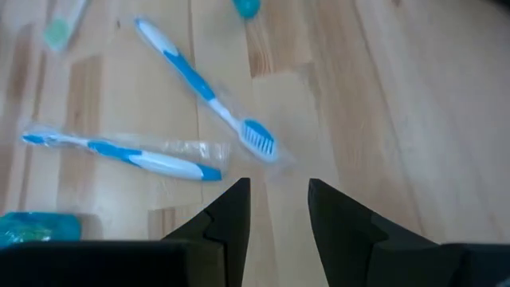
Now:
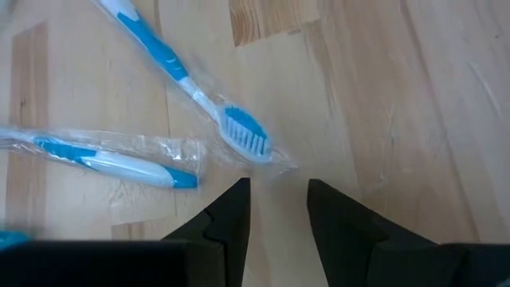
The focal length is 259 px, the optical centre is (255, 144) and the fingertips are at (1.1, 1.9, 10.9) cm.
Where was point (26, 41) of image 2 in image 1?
[82, 68]
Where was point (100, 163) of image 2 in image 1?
[143, 160]
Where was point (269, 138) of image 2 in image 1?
[276, 141]
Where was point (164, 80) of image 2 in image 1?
[196, 100]
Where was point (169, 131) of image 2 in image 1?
[198, 137]
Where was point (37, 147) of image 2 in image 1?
[89, 148]
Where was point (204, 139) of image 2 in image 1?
[227, 142]
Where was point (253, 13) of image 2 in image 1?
[266, 56]
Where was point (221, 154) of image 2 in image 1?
[240, 154]
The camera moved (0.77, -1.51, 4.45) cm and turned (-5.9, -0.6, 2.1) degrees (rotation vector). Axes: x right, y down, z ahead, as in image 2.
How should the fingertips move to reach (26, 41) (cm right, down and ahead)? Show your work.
In image 1: (82, 68)
Lens distortion: small
Corrected for the turn = (82, 68) rotated by (5.9, 0.6, -2.1) degrees = (77, 45)
Disparity in x = 77 - 26 = 51 px
Pixels from centre = 77 - 255 = -178 px
Depth = (focal length × move right - pixels from centre × move ahead) / disparity = (259 × 0.77 - (-178) × 4.45) / 51 = (199.43 - (-792.1)) / 51 = 991.53 / 51 = 19.4 cm
Right of the camera ≈ -17.3 cm
Down from the camera ≈ -7.8 cm
From the fingertips = (right, down, depth) - fingertips = (-17.3, -7.8, 19.4) - (1.1, 1.9, 10.9) = (-18.4, -9.7, 8.5) cm
Is that point where the fingertips would close? no
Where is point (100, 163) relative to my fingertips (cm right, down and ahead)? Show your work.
In image 1: (143, 160)
Lens distortion: small
Corrected for the turn = (143, 160) rotated by (5.9, 0.6, -2.1) degrees = (147, 137)
Disparity in x = 147 - 100 = 47 px
Pixels from centre = 147 - 255 = -108 px
Depth = (focal length × move right - pixels from centre × move ahead) / disparity = (259 × 0.77 - (-108) × 4.45) / 47 = (199.43 - (-480.6)) / 47 = 680.03 / 47 = 14.5 cm
Right of the camera = (x - centre x) × depth / focal length = (100 - 255) × 14.5 / 259 = -8.7 cm
Down from the camera = (y - centre y) × depth / focal length = (163 - 144) × 14.5 / 259 = 1.1 cm
From the fingertips = (right, down, depth) - fingertips = (-8.7, 1.1, 14.5) - (1.1, 1.9, 10.9) = (-9.8, -0.8, 3.6) cm
Is that point where the fingertips would close? no
